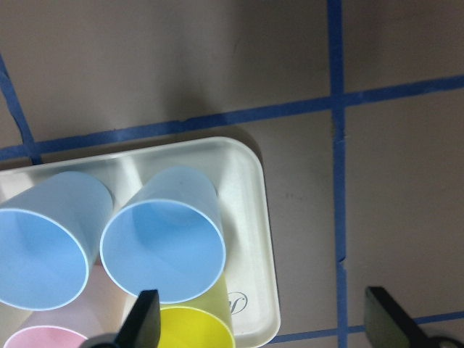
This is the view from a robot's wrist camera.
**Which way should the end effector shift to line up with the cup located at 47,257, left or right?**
It's left for the cup located at 47,257.

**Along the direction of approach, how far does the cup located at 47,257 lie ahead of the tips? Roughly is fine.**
Close to 8 cm.

